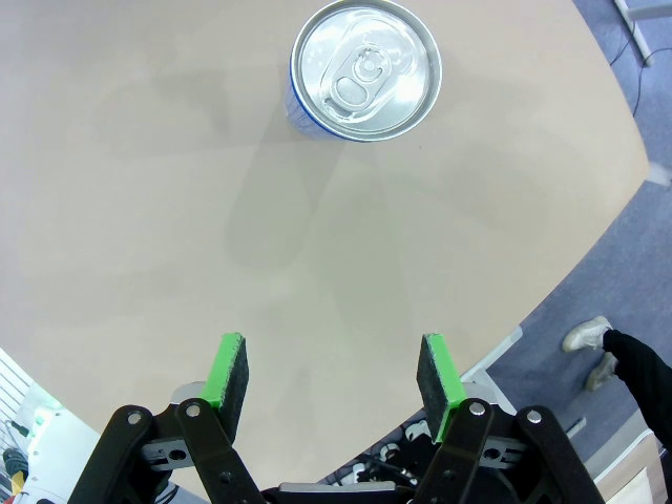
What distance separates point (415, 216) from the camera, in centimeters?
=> about 27.2 centimeters
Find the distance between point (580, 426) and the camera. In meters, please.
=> about 1.700 meters
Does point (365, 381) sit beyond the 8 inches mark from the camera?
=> yes
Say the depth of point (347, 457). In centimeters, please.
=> about 33.9 centimeters
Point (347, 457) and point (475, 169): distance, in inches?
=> about 11.3 inches
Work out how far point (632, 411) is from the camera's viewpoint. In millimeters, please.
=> about 1821 millimeters
